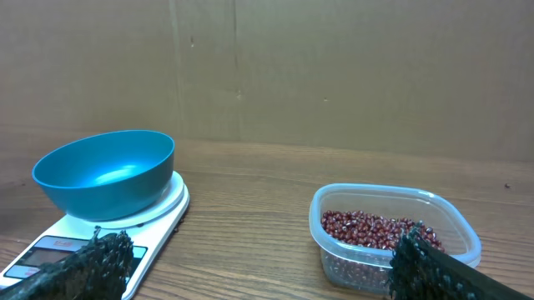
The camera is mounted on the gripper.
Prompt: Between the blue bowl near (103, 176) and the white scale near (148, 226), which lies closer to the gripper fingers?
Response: white scale

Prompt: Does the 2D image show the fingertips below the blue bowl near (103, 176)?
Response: yes

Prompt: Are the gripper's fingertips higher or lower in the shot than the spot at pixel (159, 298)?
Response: higher

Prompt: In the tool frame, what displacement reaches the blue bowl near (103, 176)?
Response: 250 mm to the left, 139 mm down and 285 mm forward

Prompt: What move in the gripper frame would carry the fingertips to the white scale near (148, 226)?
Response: 150 mm to the left, 163 mm down and 201 mm forward

